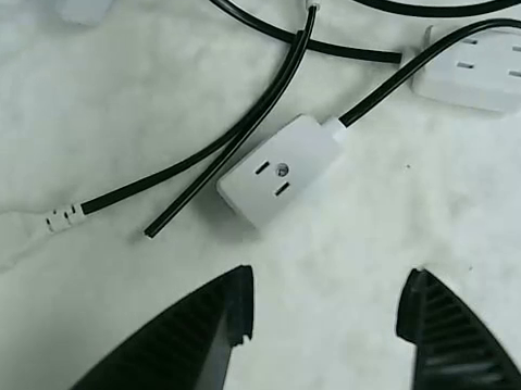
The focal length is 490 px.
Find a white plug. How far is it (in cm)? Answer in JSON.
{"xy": [486, 72], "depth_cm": 20.6}
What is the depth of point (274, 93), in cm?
21.7
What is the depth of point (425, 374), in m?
0.09
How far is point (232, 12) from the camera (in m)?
0.23
